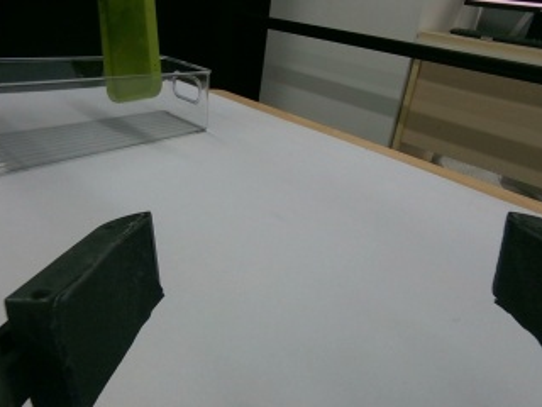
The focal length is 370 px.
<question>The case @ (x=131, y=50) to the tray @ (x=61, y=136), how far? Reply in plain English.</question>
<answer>Taking depth into account, the case @ (x=131, y=50) and the tray @ (x=61, y=136) are 0.121 meters apart.</answer>
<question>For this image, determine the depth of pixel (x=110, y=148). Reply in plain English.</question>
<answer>The depth of pixel (x=110, y=148) is 0.389 meters.</answer>
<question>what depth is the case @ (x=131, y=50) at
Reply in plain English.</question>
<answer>Seen from the camera, the case @ (x=131, y=50) lies at a depth of 0.405 meters.</answer>
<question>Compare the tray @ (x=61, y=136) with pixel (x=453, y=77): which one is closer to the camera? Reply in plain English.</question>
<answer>Of the two, the tray @ (x=61, y=136) and pixel (x=453, y=77), the one nearest the camera is the tray @ (x=61, y=136).</answer>
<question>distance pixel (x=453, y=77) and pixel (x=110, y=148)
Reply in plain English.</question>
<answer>The distance separating pixel (x=453, y=77) and pixel (x=110, y=148) is roughly 1.278 meters.</answer>
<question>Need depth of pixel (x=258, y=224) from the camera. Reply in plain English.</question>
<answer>In this image, the depth of pixel (x=258, y=224) is roughly 0.291 meters.</answer>
